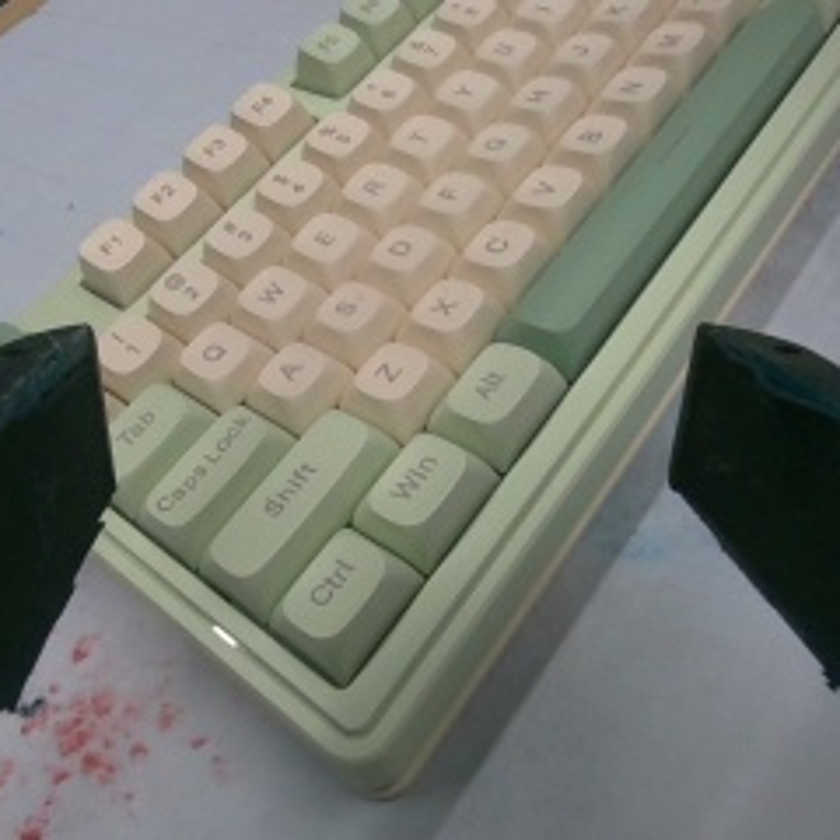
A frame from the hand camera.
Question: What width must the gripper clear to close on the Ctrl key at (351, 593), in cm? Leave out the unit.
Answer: 2.2

